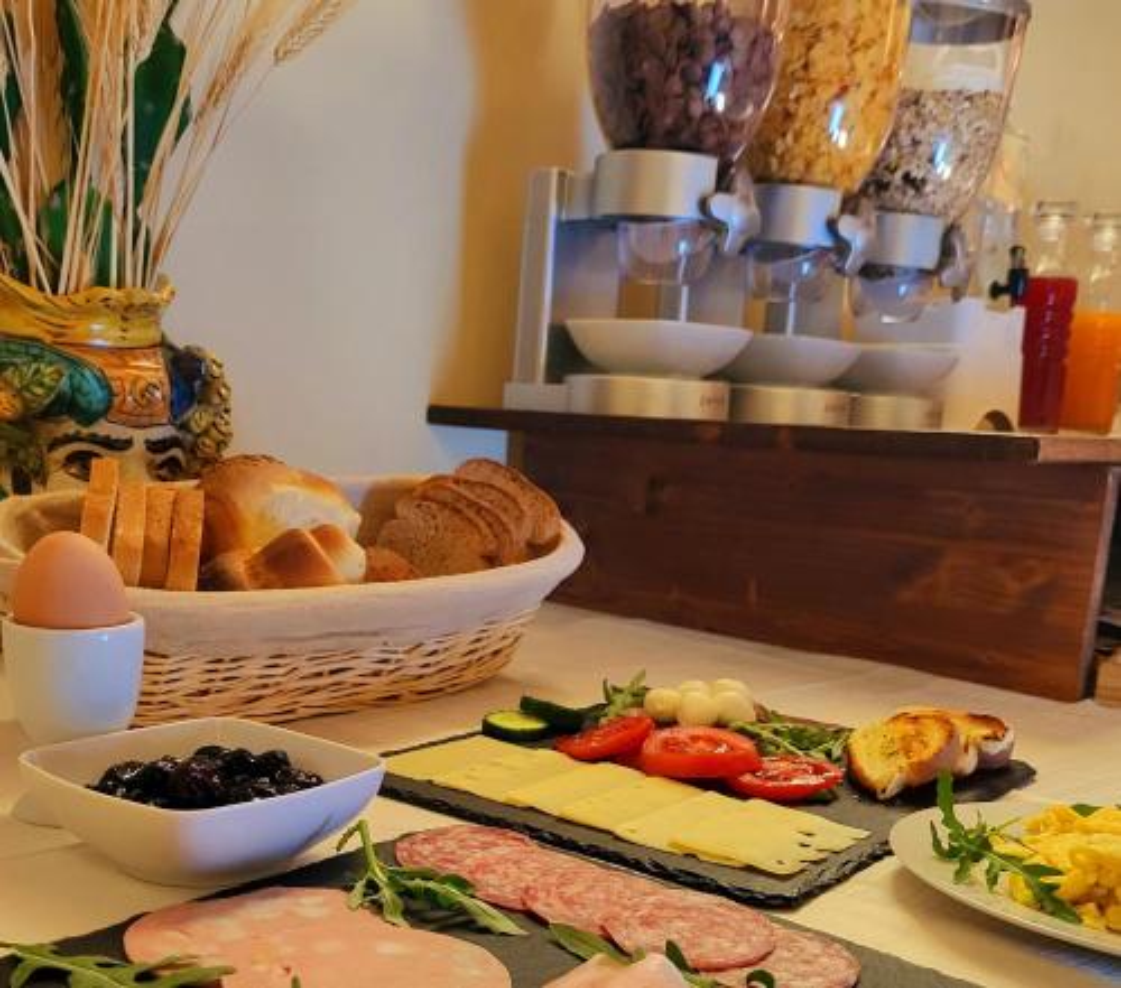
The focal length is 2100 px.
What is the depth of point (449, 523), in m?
1.15
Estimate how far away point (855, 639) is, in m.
1.32
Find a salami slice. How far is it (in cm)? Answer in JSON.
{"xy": [693, 928], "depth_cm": 75.6}
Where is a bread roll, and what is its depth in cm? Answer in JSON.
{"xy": [267, 505], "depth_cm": 105.7}
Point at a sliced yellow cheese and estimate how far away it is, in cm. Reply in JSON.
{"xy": [763, 836], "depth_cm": 85.9}
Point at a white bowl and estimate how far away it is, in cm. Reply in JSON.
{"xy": [200, 830], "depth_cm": 74.2}
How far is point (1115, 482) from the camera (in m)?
1.21
